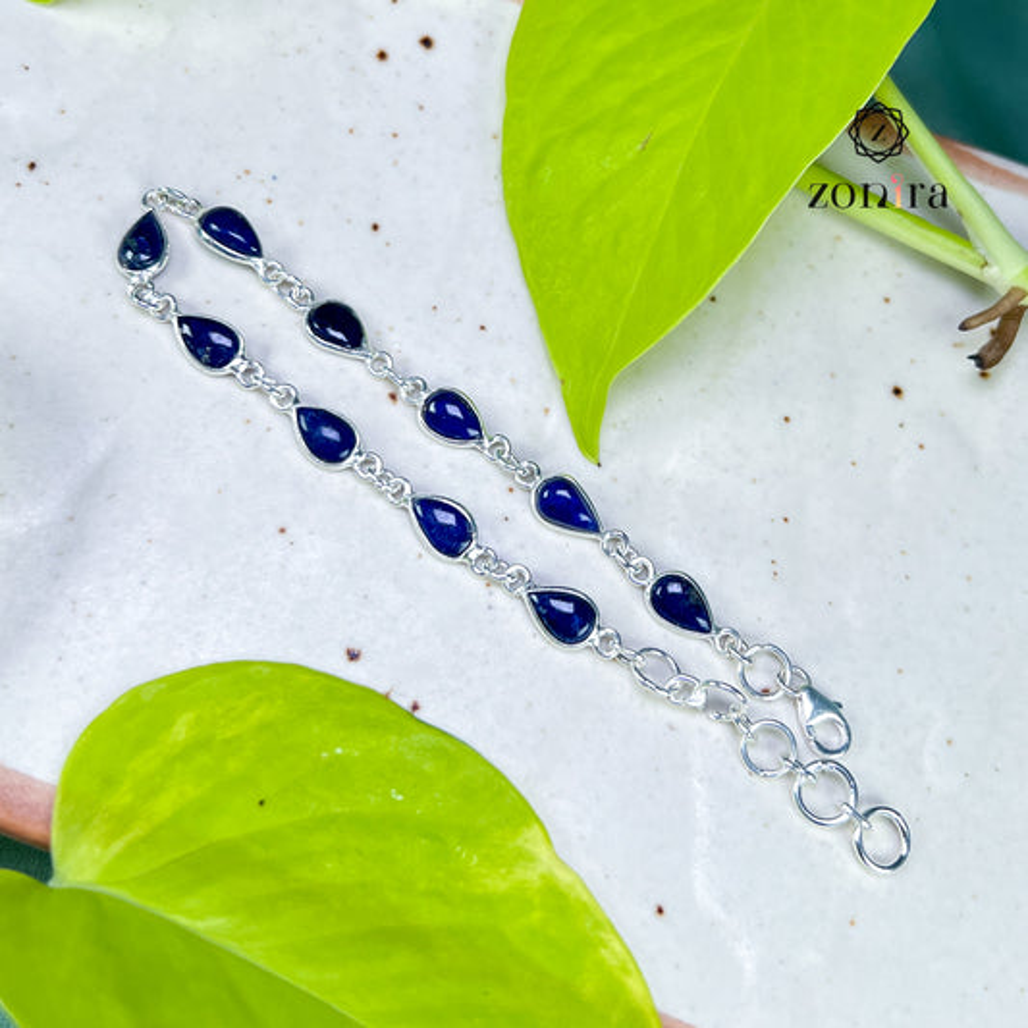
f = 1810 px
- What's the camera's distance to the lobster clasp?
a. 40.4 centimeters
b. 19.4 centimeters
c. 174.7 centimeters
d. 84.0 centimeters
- b
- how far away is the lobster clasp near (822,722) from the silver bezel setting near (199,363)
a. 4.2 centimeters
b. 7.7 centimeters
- b
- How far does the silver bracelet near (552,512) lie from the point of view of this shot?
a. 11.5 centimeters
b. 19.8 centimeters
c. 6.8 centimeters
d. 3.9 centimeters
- b
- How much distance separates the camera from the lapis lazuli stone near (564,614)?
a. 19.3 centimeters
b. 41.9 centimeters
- a
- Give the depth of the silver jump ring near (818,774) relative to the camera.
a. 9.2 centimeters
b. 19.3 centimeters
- b
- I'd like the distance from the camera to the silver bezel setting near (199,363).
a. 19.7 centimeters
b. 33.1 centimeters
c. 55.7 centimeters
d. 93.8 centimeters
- a
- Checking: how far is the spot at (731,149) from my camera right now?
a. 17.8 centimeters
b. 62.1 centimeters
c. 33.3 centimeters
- a
